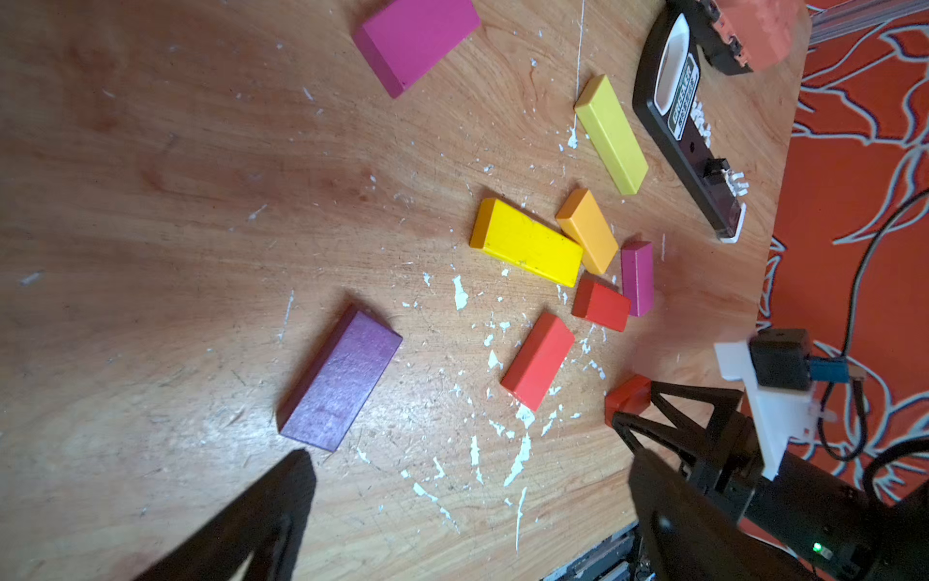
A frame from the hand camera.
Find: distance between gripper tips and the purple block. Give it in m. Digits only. 0.081
